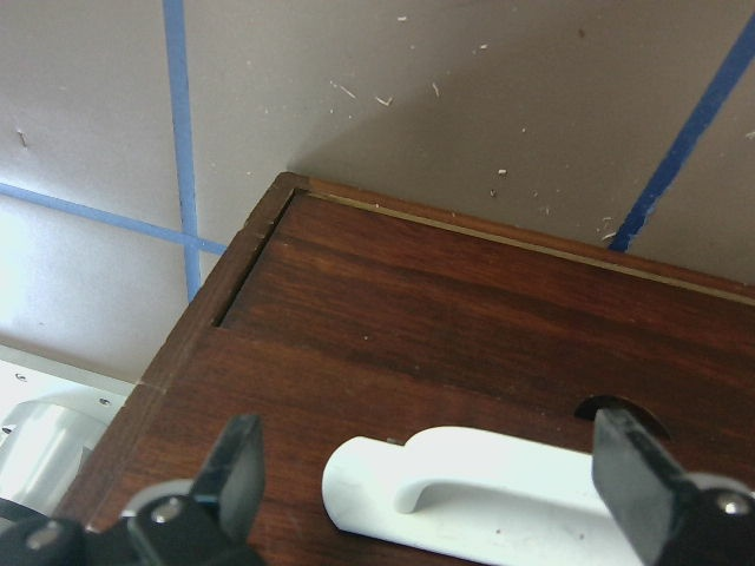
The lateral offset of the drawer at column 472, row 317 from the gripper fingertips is 2.4 cm right.
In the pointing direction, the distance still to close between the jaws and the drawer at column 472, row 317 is 8.5 cm.
